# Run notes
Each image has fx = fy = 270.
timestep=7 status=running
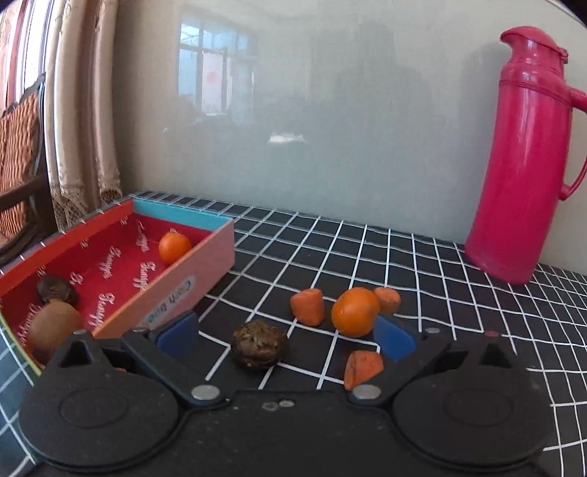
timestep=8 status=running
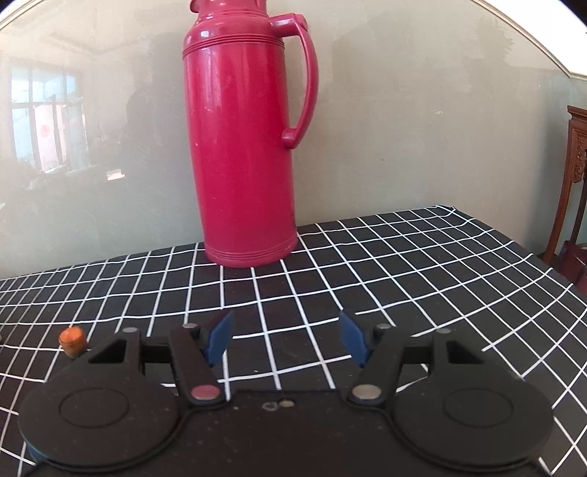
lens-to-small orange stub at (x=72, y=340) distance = 18 cm
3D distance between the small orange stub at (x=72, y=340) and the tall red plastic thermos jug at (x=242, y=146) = 26 cm
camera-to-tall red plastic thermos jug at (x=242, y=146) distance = 28 cm
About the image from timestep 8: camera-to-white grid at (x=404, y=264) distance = 31 cm
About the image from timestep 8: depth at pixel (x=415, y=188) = 47 cm
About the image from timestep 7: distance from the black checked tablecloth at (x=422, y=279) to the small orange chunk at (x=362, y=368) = 18 cm
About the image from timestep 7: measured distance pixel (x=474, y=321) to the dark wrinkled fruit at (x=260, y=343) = 22 cm
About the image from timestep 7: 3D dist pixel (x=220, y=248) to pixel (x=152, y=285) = 9 cm
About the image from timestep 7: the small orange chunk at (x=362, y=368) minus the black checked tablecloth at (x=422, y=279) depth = -13 cm
